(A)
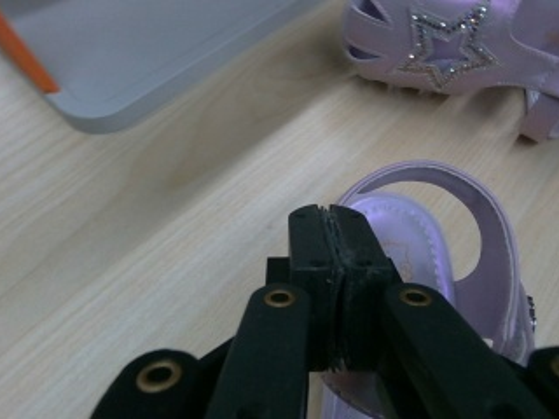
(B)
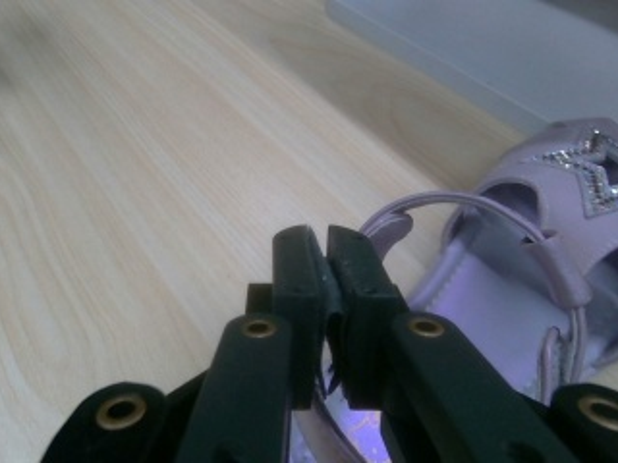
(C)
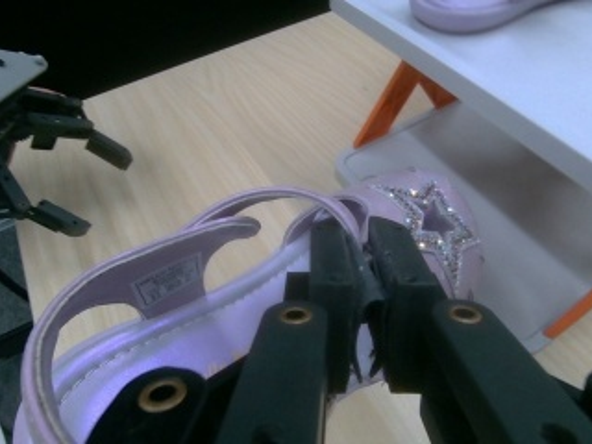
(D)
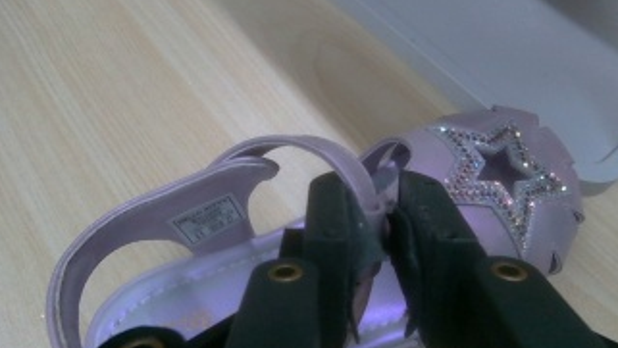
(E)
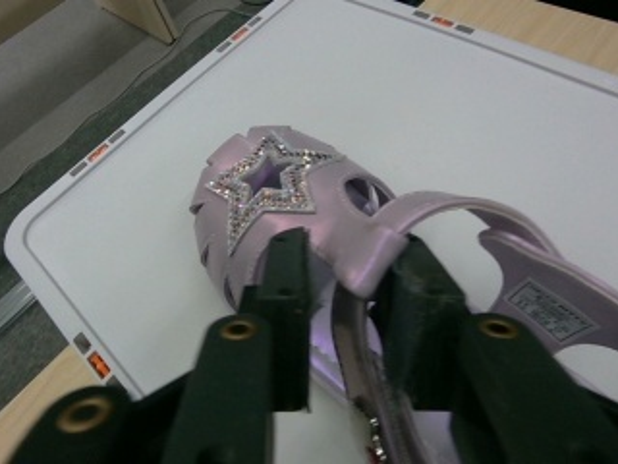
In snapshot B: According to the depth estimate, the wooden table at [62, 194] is 192 millimetres from the camera.
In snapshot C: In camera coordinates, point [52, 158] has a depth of 441 millimetres.
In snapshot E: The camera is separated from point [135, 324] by 177 millimetres.
